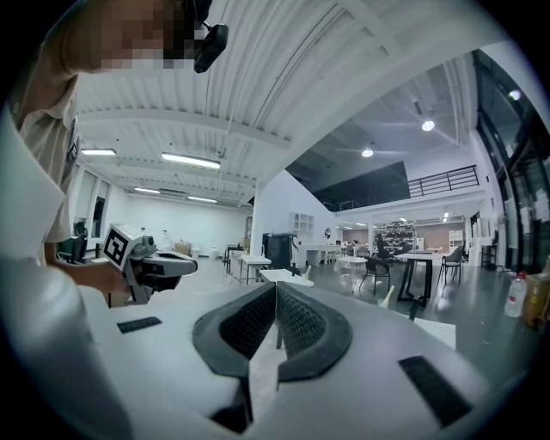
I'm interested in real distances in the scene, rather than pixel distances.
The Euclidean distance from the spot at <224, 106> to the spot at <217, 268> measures 461.2 centimeters.
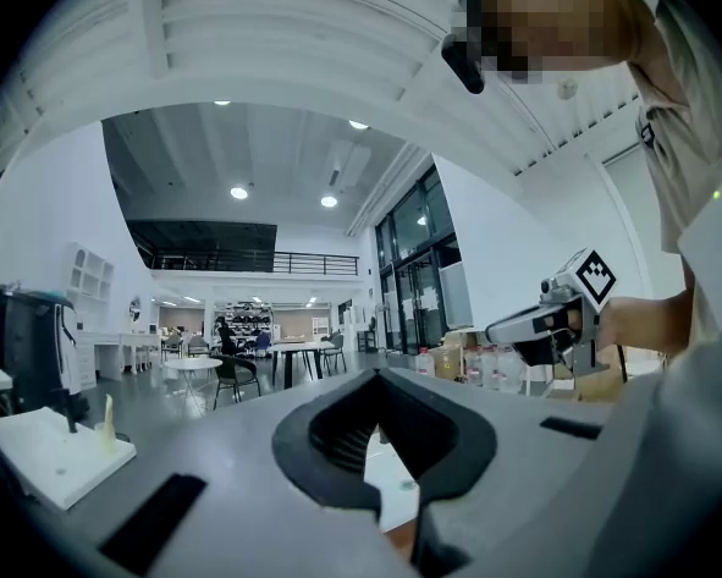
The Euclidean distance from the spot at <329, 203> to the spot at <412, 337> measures 498.5 centimeters.
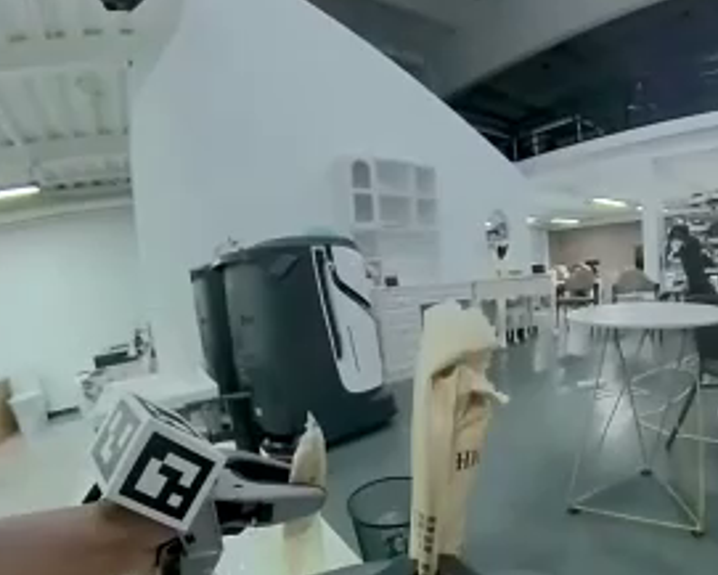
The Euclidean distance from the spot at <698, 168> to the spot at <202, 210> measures 615.1 centimeters.
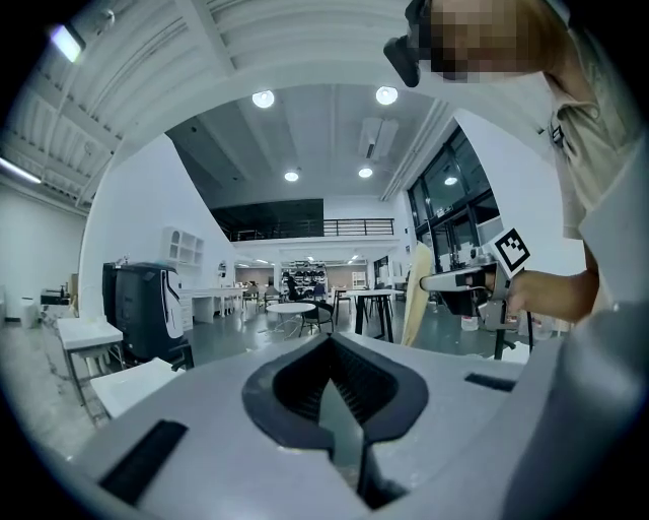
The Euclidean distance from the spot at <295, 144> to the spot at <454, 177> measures 562.8 centimeters.
